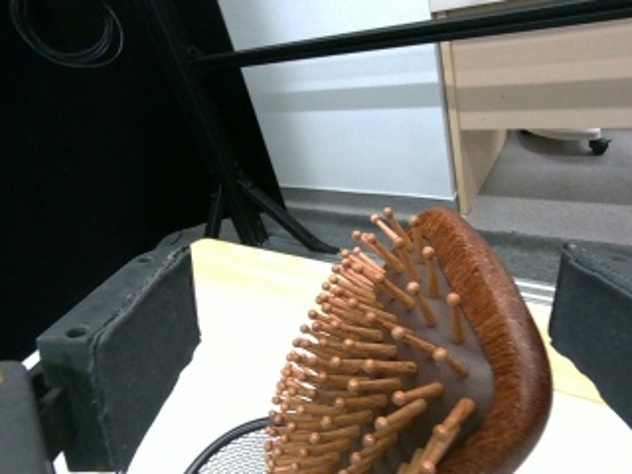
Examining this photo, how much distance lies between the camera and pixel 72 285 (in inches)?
53.17

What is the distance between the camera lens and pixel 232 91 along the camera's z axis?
1.35 meters

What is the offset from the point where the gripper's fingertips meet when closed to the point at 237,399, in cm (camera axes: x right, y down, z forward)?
(-7.8, 12.7, 24.2)

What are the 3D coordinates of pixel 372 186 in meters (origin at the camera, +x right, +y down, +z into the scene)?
(0.215, -0.192, 1.625)

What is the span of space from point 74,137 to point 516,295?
4.711ft

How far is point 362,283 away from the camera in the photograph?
10.9 centimetres

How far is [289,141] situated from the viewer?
5.561 ft

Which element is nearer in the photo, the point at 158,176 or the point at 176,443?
the point at 176,443

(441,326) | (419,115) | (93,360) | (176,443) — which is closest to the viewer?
(93,360)

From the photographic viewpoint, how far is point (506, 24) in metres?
0.80

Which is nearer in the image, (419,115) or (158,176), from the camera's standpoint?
(419,115)

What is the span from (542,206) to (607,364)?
5.033ft

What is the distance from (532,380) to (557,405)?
0.23m

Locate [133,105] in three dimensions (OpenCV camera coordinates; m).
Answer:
(-0.579, -0.418, 1.387)

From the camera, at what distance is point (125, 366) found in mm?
72

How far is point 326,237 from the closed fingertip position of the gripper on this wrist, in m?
1.50

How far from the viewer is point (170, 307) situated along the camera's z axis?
0.09m

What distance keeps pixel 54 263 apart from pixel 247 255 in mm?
1007

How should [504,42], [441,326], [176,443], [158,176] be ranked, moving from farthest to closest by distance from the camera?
[158,176] > [504,42] > [176,443] > [441,326]

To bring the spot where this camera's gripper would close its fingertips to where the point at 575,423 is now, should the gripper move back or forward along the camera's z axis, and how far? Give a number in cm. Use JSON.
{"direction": "forward", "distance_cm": 15.1}

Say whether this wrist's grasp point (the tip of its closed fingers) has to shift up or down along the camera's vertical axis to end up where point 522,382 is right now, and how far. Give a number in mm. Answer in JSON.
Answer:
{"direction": "down", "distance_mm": 24}

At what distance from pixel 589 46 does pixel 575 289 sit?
1215mm

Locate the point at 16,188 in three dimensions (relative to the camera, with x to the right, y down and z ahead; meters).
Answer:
(-0.806, -0.131, 1.190)

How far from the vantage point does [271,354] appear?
385 millimetres

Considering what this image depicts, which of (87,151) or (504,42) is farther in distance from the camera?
(87,151)

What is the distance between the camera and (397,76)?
129.2 cm

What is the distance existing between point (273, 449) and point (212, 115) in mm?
1386
